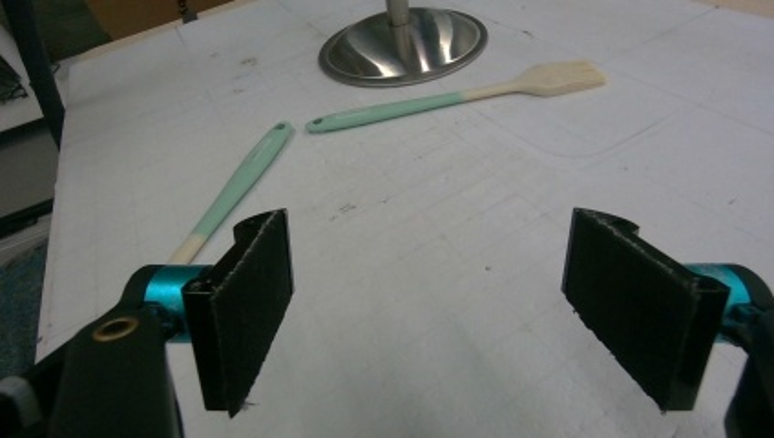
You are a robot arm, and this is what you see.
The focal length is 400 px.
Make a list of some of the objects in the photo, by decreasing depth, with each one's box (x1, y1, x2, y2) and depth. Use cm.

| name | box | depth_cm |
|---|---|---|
| round metal stand | [319, 7, 487, 88] | 32.7 |
| green handled utensil | [305, 60, 606, 133] | 26.7 |
| green handled utensil | [168, 122, 294, 265] | 25.8 |

